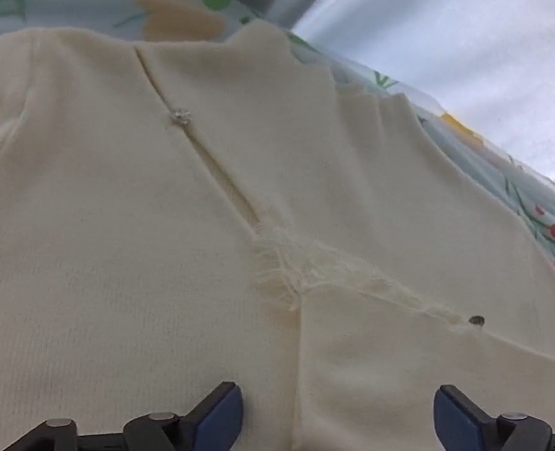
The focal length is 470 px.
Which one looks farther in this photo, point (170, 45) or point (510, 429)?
point (170, 45)

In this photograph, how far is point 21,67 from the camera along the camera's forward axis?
177 mm

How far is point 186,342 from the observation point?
0.159 m

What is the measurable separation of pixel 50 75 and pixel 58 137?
3.4 cm

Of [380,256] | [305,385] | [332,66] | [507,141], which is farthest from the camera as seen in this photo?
[507,141]

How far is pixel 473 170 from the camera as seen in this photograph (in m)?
0.327

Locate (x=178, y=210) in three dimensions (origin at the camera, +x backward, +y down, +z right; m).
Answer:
(-0.188, -0.006, -0.040)

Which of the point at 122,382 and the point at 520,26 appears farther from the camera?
the point at 520,26

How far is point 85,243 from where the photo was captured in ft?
0.527

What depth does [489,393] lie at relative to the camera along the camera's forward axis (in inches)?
8.10

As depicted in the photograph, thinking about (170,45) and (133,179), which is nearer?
(133,179)

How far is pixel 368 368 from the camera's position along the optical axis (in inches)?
7.38

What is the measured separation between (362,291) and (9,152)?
16.2 cm

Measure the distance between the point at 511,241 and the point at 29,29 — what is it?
31.6 centimetres

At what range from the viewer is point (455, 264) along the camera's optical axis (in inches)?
9.93

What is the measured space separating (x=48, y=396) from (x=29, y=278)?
0.040m

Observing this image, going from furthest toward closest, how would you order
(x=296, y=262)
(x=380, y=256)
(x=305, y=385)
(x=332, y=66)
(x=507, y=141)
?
(x=507, y=141)
(x=332, y=66)
(x=380, y=256)
(x=296, y=262)
(x=305, y=385)

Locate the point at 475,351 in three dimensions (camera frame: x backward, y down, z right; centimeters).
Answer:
(-21.8, 6.3, 10.0)

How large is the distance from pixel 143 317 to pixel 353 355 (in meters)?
0.087

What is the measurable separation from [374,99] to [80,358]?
0.759 ft

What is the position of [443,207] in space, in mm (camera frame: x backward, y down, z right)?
(-278, -12, 102)

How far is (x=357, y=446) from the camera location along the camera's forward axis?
0.163 m

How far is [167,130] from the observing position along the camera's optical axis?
0.207 m
